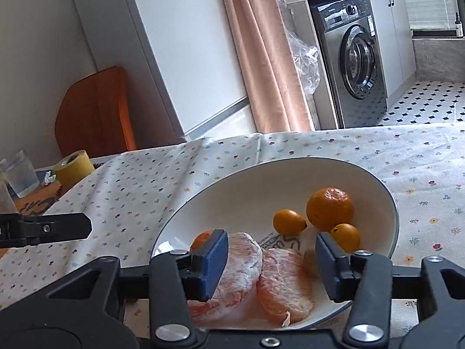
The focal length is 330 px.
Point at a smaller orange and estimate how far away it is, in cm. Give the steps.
Pixel: (288, 222)
Endpoints: (276, 211), (299, 234)
Size in the image = sqrt((299 - 276)**2 + (234 - 211)**2) = 33 px
Actual size ~ 2.8 cm
Distance = focal length * actual size / size in the image = 330 * 2.8 / 33 = 28.0 cm
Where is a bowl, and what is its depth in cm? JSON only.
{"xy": [244, 201], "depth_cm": 33.1}
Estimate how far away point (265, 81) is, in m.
1.256
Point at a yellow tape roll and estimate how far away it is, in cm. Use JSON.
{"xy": [75, 167], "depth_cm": 54.7}
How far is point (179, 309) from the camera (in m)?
0.064
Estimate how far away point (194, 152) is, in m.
0.534
